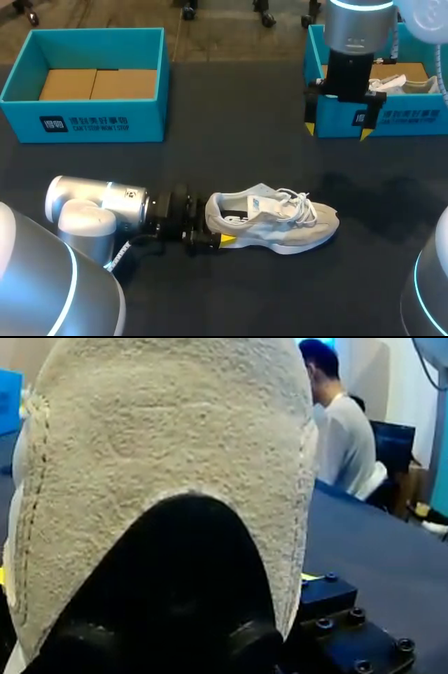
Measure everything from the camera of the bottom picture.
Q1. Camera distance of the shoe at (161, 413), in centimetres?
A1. approximately 5.1 centimetres

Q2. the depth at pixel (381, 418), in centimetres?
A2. approximately 267.3 centimetres

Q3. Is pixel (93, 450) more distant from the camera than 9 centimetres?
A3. no

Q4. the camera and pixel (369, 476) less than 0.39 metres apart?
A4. no

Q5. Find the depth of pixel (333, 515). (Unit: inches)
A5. approximately 13.7 inches

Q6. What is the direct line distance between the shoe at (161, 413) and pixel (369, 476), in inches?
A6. approximately 42.5 inches

